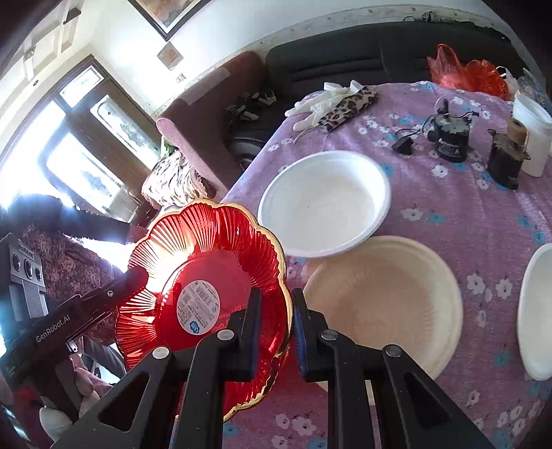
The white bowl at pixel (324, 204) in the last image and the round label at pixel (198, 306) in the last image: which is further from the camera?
white bowl
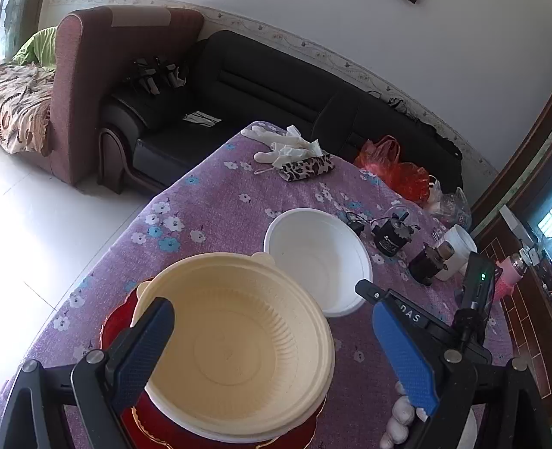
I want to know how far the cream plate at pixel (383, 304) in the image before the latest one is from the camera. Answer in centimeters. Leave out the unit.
18.6
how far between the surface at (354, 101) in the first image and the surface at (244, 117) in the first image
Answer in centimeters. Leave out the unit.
98.3
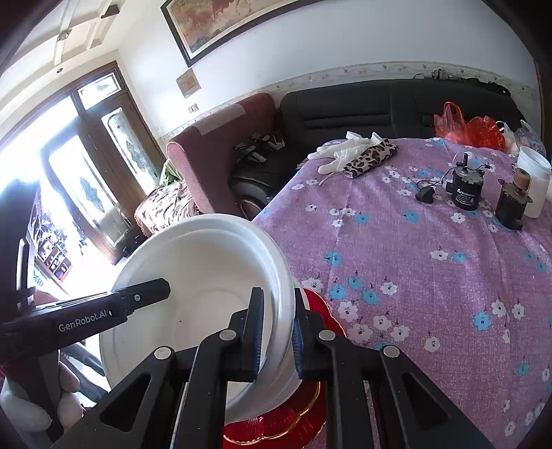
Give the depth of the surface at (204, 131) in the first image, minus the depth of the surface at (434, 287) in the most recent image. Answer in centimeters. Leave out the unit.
93.0
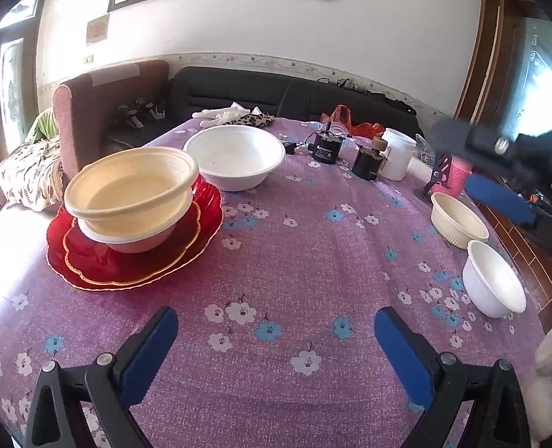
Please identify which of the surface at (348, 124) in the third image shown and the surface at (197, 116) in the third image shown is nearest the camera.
surface at (348, 124) in the third image shown
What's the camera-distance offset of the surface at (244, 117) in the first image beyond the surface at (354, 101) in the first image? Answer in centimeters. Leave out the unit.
79.9
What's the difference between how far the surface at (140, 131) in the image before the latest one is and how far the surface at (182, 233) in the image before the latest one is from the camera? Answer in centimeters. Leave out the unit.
222.1
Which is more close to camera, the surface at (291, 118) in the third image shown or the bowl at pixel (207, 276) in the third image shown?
bowl at pixel (207, 276) in the third image shown
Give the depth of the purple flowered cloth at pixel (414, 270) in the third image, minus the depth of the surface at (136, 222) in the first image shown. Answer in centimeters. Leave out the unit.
-232.1
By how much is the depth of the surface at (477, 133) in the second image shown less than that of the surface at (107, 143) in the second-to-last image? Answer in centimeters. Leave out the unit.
57.6
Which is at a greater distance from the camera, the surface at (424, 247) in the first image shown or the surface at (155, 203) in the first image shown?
surface at (155, 203) in the first image shown
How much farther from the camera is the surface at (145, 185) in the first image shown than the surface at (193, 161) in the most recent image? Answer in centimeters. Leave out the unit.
191.7
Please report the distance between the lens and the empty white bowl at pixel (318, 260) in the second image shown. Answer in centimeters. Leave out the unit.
38.5
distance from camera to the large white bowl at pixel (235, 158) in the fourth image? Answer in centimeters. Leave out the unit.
39.7
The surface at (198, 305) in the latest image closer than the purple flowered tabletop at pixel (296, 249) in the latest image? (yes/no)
Yes
